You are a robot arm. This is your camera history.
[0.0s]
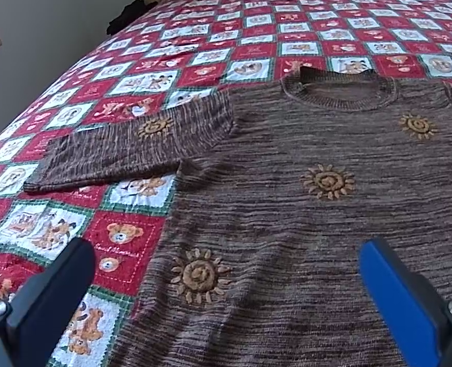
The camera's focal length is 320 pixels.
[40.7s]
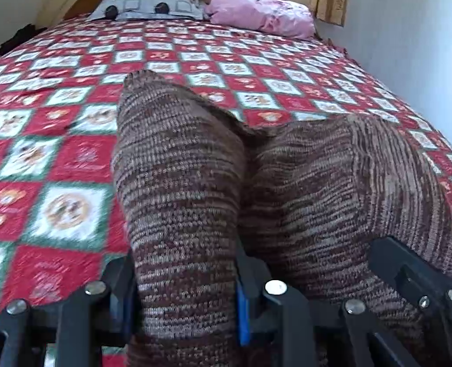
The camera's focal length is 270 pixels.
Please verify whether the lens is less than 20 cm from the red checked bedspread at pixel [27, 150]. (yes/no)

No.

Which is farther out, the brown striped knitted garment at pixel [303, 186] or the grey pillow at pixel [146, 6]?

grey pillow

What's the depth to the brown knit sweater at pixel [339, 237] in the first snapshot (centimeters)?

26.4

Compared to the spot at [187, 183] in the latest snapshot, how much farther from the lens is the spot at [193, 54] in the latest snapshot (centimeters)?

62.2

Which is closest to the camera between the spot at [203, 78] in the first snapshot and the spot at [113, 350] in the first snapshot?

spot at [113, 350] in the first snapshot

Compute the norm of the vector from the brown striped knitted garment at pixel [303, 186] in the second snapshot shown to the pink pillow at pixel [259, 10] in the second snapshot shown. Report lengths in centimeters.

133.0

